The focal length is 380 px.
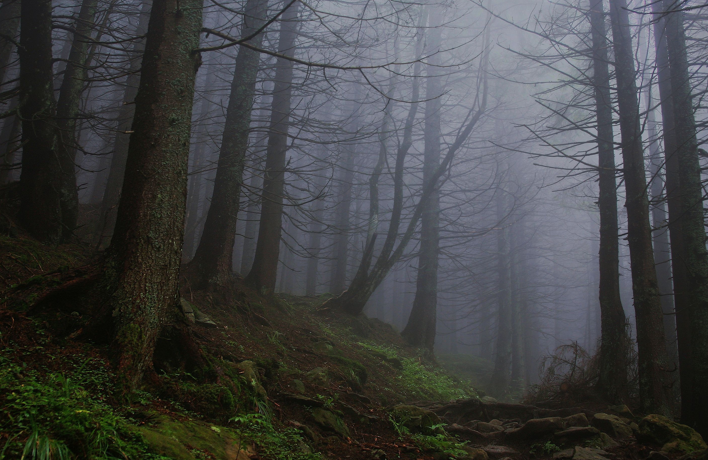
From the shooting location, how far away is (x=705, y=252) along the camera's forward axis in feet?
19.7

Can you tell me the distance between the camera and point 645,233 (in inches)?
258

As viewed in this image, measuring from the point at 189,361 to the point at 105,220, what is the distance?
9.78 feet

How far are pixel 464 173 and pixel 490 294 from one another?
11.3 metres

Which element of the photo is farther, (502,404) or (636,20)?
(636,20)

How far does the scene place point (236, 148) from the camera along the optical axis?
727 cm

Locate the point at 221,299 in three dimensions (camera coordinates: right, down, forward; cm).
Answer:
(-227, 119, 645)

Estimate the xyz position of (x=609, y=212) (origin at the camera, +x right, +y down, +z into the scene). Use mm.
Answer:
(5186, -359, 7801)

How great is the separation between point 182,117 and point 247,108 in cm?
416

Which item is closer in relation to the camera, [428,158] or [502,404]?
[502,404]

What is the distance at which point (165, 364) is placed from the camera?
343cm

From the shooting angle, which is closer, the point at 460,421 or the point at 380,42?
the point at 460,421

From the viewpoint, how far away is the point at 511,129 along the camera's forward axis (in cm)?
2511

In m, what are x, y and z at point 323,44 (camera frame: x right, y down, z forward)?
(-0.83, -4.97, 10.16)

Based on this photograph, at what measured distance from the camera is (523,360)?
19652 millimetres

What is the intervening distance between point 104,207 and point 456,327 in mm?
33442

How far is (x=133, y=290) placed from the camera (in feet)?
10.3

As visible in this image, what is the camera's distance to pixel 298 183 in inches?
1337

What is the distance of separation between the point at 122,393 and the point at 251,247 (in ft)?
60.2

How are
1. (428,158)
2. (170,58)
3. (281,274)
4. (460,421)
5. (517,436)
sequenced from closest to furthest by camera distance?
(170,58) < (517,436) < (460,421) < (428,158) < (281,274)

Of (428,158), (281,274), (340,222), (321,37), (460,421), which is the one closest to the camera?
(460,421)

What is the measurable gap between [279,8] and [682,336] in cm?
1112

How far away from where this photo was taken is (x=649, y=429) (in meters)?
4.58
